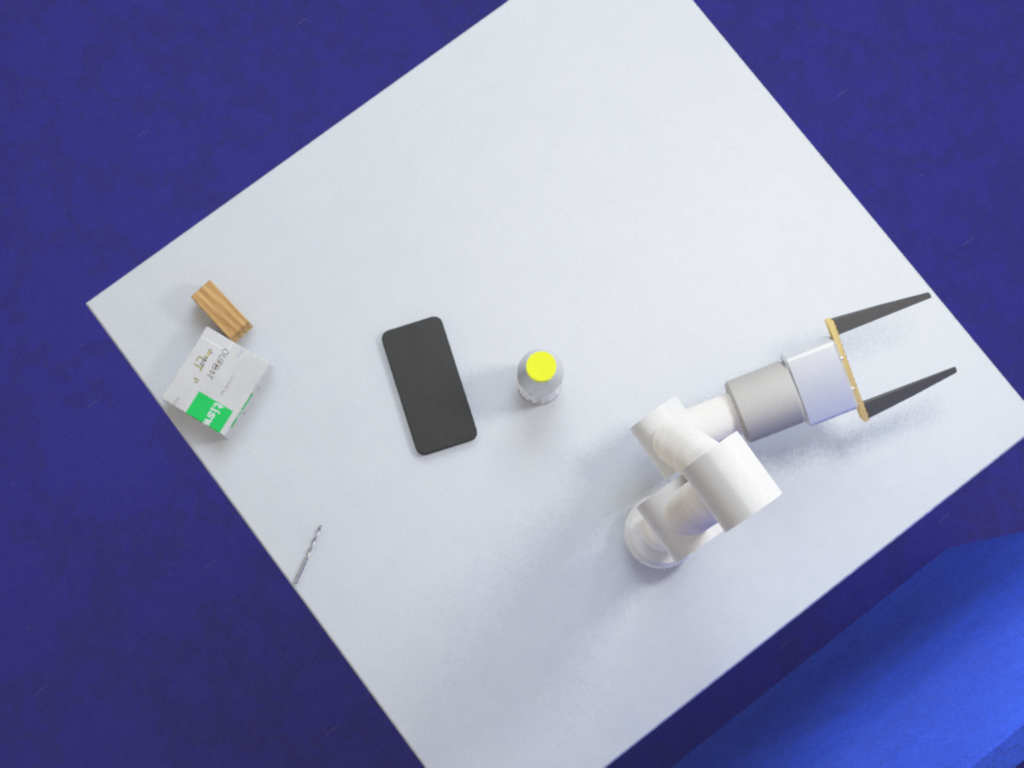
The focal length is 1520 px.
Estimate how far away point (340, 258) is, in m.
1.65
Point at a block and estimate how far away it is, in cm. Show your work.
Location: (222, 311)
Edge pixels: (200, 288), (243, 335)
Size in the image = √((243 - 200)² + (335 - 288)²) = 64 px
Physical size ≈ 6.9 cm
Distance from the camera = focal length · physical size / size in the image = 1520 · 6.9 / 64 = 163.9 cm
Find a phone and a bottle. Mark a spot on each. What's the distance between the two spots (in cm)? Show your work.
Phone: pixel (429, 385), depth ≈ 162.2 cm
Bottle: pixel (540, 377), depth ≈ 152.4 cm
Offset across the image ≈ 11.7 cm
Depth offset = 162.2 - 152.4 = 9.8 cm
Total distance = √(offset across the image² + depth offset²) = √(11.7² + 9.8²) = 15.3 cm
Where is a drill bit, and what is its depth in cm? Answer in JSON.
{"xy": [306, 558], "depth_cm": 159.5}
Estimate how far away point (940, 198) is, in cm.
235.2
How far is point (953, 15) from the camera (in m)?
2.40
